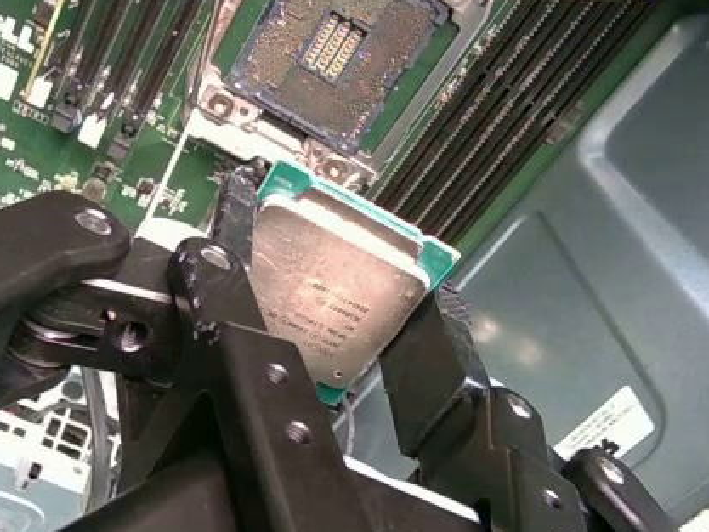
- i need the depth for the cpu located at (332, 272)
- Approximately 15 cm.
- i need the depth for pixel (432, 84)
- Approximately 24 cm.
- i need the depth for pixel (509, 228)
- Approximately 26 cm.
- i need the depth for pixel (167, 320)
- Approximately 11 cm.
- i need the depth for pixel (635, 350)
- Approximately 18 cm.
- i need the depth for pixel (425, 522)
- Approximately 9 cm.
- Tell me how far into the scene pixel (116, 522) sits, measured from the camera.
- It's 6 cm away.
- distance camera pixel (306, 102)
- 23 cm or so.
